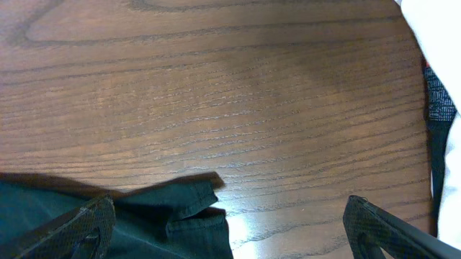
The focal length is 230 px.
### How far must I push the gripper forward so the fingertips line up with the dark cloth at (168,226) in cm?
8.4

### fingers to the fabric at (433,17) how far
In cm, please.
18.0

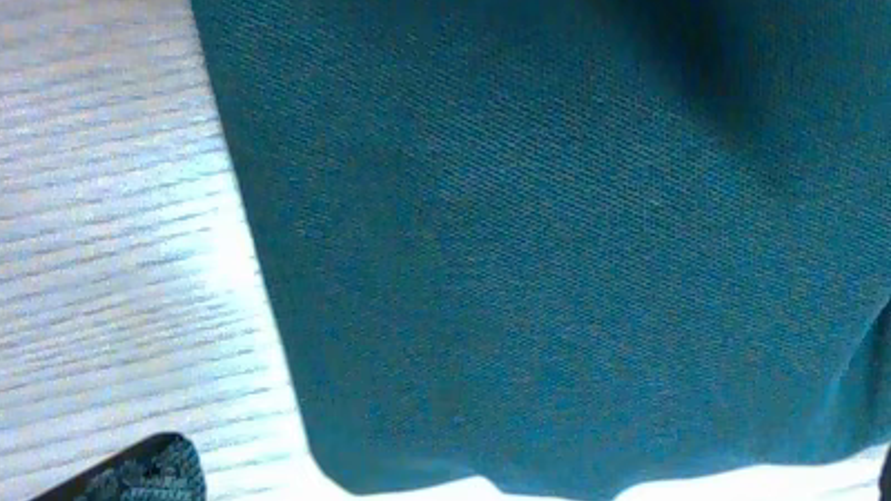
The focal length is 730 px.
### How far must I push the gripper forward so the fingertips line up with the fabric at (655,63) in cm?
8.0

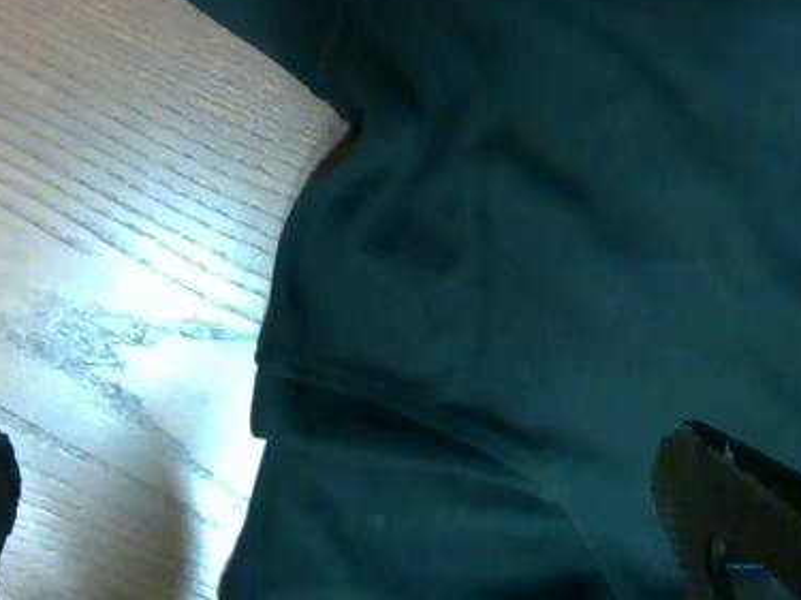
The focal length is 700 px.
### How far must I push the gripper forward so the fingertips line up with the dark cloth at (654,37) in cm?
17.5

